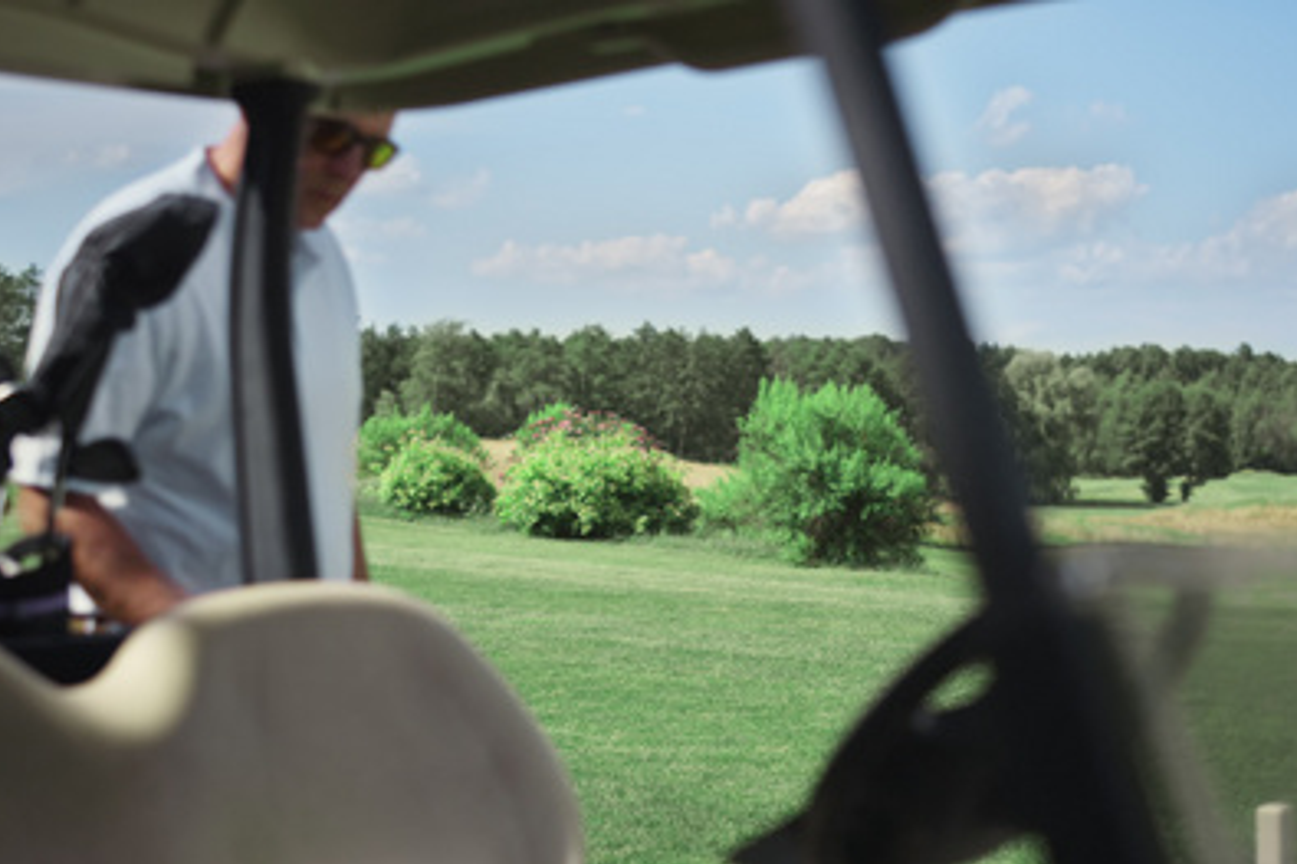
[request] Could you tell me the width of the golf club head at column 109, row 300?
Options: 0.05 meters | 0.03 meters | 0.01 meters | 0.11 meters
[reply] 0.11 meters
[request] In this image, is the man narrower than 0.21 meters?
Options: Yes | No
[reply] No
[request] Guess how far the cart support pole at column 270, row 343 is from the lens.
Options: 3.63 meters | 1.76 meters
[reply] 3.63 meters
